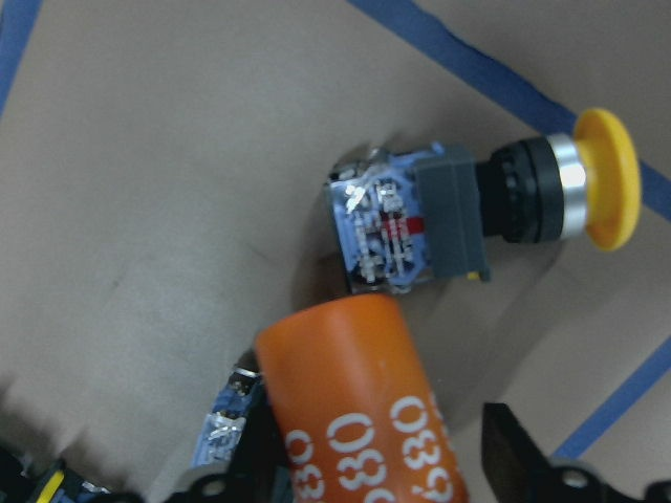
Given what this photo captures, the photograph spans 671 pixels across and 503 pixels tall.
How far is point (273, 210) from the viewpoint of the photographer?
0.16 metres

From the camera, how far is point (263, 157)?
156 mm

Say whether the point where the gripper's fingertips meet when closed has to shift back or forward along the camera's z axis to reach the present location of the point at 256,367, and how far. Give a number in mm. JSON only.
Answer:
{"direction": "forward", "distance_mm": 23}

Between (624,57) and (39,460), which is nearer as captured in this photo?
(624,57)

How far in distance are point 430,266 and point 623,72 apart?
0.08 metres

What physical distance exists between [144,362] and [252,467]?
0.283 feet

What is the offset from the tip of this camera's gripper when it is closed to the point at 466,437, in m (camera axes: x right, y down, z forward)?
(0.038, 0.015, 0.031)

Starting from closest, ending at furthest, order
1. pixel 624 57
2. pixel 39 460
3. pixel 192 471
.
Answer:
pixel 192 471 → pixel 624 57 → pixel 39 460

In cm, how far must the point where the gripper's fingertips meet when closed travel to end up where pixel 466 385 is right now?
4.3

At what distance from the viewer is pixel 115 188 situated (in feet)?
0.53

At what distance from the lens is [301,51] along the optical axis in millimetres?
145

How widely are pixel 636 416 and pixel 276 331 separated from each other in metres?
0.15

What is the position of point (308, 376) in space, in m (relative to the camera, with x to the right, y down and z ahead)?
(-0.008, 0.032, 0.126)

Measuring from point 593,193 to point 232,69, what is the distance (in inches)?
4.26

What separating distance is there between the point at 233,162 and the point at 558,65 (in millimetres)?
104

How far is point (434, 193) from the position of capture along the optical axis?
0.13m

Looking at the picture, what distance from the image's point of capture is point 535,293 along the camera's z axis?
0.557ft

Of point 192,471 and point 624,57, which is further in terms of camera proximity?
point 624,57

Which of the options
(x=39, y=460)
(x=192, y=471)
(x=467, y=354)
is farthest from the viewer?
(x=39, y=460)

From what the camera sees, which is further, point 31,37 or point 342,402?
point 31,37

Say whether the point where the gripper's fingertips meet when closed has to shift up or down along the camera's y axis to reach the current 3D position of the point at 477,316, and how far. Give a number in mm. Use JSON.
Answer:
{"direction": "up", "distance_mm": 35}

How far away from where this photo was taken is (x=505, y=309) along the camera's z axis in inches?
6.77

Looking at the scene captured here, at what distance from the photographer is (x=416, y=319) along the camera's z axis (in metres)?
0.17

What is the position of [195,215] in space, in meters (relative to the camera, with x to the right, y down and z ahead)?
(-0.048, -0.013, 0.163)

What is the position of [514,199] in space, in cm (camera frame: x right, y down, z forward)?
(4.7, -1.4, 13.0)

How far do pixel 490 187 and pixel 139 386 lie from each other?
0.15 metres

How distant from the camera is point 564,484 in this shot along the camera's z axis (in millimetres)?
111
